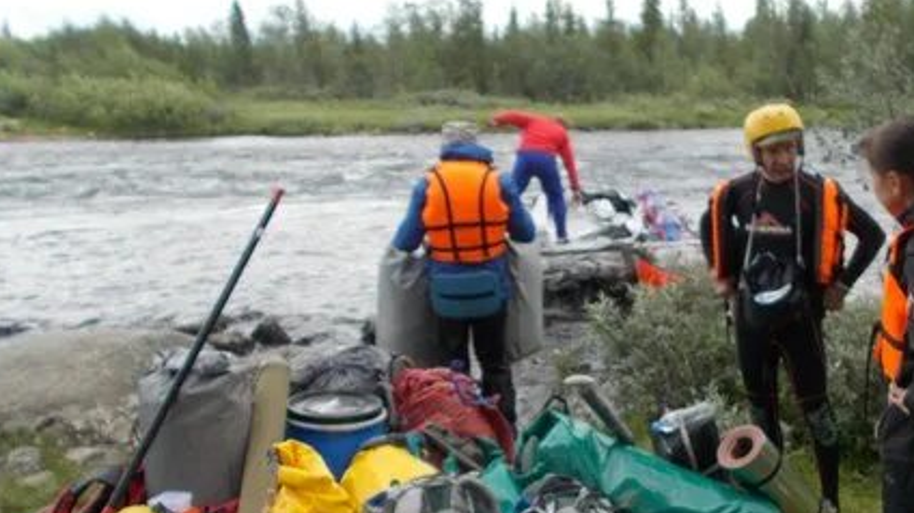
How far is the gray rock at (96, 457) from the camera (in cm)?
653.5
